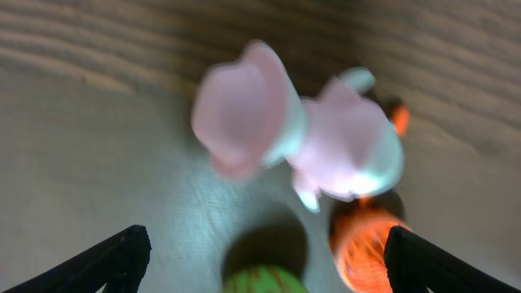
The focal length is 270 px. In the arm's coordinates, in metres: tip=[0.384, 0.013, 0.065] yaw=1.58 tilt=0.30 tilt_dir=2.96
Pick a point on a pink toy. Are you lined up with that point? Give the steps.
Pink toy: at (257, 126)
Spot straight below the gripper: (253, 179)
Offset right in the image ≈ -0.001 m
Offset up in the image ≈ 0.040 m
Image right, in the arm's axes = (cos(yaw), sin(yaw)) = (cos(1.58), sin(1.58)) = (-0.009, 1.000)
Image up, in the arm's axes = (-sin(yaw), cos(yaw)) = (-1.000, -0.009)
Move = offset right × image right + offset up × image up = -0.001 × (-0.009, 1.000) + 0.040 × (-1.000, -0.009) = (-0.040, -0.001) m
Goal = tip + move = (0.384, 0.013) + (-0.040, -0.001) = (0.344, 0.012) m
Length of the move = √((-0.040)² + (-0.001)²) = 0.040 m
Lined up (within 0.02 m)? 0.040 ≥ 0.02, so no
